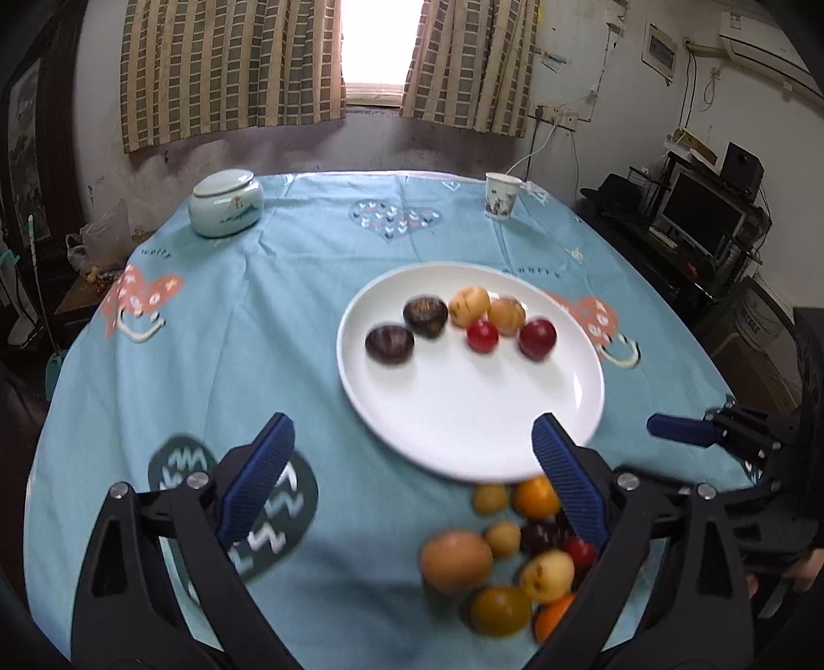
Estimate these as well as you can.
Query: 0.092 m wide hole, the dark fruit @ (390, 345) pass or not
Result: Yep.
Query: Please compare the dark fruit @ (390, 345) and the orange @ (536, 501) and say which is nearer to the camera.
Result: The nearer one is the orange.
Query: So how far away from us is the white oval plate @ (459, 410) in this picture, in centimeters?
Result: Looks like 26.0 cm.
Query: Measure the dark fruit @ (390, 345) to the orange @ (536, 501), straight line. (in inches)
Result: My estimate is 6.8 in.
